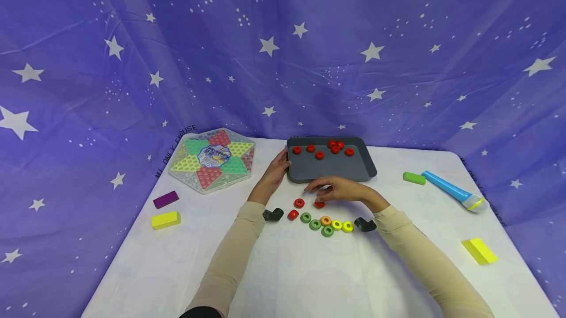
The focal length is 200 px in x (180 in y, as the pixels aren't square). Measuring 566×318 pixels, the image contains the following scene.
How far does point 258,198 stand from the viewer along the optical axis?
520 millimetres

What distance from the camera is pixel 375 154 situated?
731 millimetres

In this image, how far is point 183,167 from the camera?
627mm

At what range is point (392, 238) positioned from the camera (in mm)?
424

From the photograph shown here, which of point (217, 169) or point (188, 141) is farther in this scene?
point (188, 141)

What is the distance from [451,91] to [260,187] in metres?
0.566

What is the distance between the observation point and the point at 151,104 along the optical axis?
557mm

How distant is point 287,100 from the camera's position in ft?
1.973

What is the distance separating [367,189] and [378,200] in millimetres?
34

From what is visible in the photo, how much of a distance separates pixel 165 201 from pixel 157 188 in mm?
63

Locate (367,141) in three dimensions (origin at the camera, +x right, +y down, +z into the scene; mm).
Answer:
(307, -72, 724)

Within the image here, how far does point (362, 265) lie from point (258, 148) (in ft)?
1.586

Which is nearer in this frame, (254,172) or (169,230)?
(169,230)

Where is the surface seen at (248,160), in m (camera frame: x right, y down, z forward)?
(-0.112, 0.004, 0.665)

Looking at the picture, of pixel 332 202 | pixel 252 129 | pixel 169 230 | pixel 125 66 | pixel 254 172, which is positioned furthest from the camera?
pixel 252 129

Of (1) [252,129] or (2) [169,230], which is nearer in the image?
(2) [169,230]

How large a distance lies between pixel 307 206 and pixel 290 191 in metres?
0.068

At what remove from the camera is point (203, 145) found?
0.690 m

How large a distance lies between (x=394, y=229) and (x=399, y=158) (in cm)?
37.9

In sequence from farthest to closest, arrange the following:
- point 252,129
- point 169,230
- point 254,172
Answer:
point 252,129 > point 254,172 > point 169,230

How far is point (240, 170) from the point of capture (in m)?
0.645

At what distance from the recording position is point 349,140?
0.704m

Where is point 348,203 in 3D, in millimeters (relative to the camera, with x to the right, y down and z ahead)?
(192, 143, 585)
